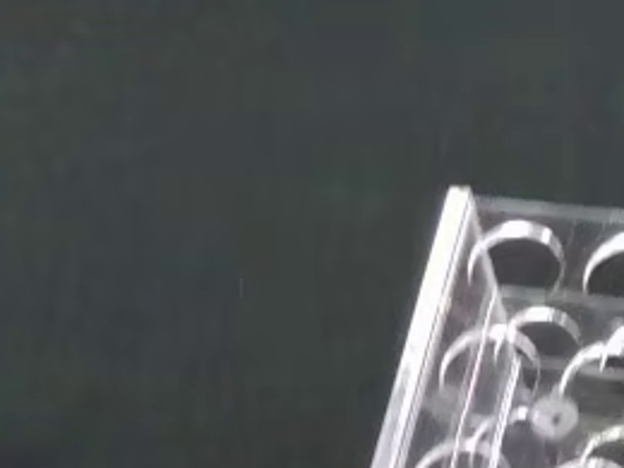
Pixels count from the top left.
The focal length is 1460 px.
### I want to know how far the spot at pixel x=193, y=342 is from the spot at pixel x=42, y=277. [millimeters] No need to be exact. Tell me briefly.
Roughly 54 millimeters.

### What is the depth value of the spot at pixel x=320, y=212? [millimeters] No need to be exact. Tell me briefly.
Around 405 millimeters.

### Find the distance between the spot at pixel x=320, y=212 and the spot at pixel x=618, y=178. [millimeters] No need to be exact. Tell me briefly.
About 81 millimeters apart.

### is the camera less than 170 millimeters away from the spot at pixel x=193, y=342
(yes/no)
No

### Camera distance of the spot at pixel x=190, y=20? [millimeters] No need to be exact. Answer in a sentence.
The camera is 459 millimeters from the spot at pixel x=190, y=20.

